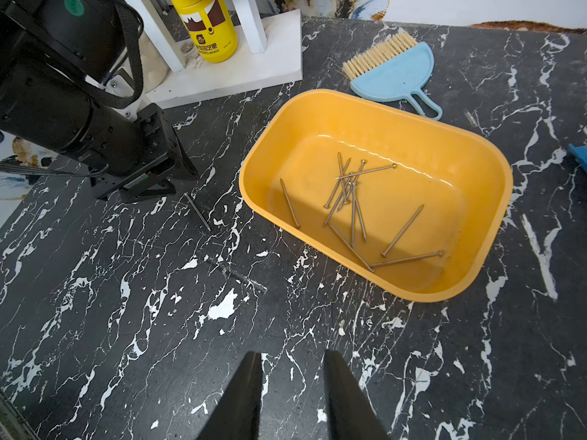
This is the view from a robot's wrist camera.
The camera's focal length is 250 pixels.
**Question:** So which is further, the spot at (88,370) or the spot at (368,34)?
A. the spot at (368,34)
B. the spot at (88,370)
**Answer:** A

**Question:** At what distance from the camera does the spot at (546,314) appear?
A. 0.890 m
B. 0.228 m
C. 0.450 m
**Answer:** B

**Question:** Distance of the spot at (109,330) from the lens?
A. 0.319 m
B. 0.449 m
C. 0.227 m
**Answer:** A

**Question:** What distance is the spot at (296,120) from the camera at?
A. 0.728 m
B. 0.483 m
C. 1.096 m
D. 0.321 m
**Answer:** D

